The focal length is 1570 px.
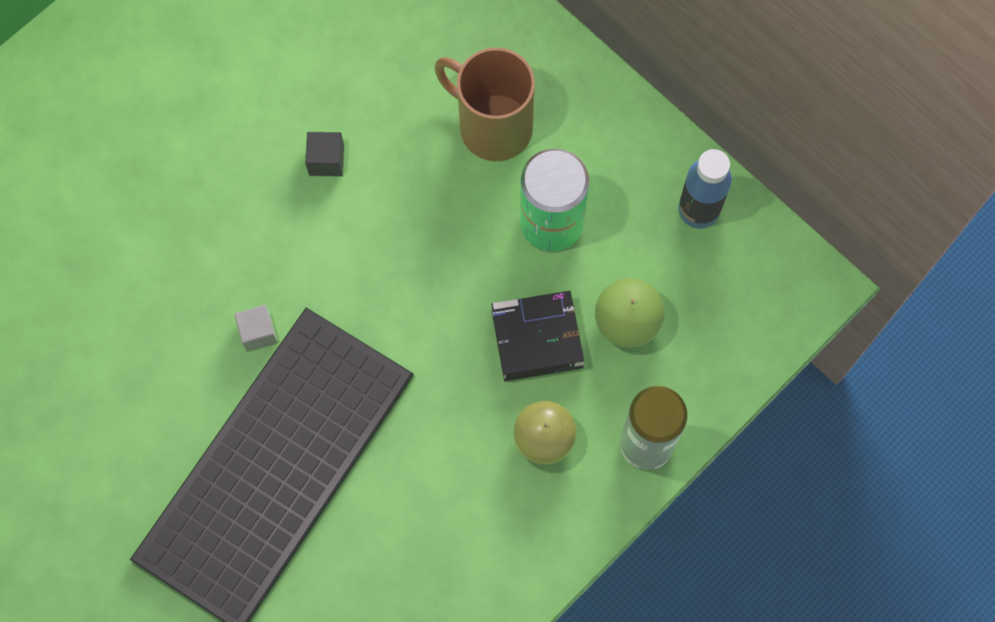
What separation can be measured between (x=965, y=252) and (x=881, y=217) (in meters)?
0.682

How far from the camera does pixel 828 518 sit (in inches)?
95.62

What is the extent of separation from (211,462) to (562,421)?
13.60 inches

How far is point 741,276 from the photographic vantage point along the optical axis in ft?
5.256

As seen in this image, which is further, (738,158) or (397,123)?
(738,158)

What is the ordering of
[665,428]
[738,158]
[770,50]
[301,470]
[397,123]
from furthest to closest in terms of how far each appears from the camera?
[738,158] → [770,50] → [397,123] → [301,470] → [665,428]

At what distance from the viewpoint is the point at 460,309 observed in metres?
1.593

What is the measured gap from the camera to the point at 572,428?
1512 mm

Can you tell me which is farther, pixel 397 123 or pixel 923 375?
pixel 923 375

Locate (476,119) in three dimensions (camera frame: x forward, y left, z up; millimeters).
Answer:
(1550, 20, 189)

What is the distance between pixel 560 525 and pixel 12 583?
0.533m

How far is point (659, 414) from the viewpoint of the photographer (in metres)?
1.422

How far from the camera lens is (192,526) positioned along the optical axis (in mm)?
1513

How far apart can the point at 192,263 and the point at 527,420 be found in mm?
389

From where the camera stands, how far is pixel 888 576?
2.402 meters

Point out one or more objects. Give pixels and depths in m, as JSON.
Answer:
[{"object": "can", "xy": [653, 427], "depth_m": 1.419}, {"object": "keyboard", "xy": [272, 469], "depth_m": 1.529}]

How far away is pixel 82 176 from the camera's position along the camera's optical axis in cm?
163.9

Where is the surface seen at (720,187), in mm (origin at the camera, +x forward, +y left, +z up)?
(1527, -218, 120)
